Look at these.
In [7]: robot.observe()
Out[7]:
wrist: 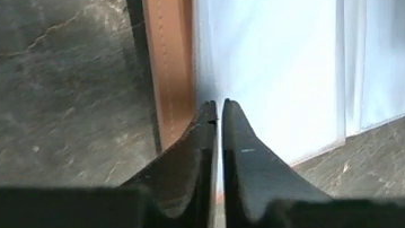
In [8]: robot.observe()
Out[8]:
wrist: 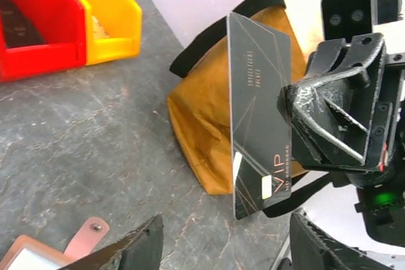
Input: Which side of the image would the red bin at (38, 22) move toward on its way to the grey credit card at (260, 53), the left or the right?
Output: right
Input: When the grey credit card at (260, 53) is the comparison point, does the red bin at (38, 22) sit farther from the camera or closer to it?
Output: farther
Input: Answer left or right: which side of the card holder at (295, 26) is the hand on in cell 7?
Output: left
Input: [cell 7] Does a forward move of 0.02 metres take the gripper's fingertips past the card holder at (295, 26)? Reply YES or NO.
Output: NO
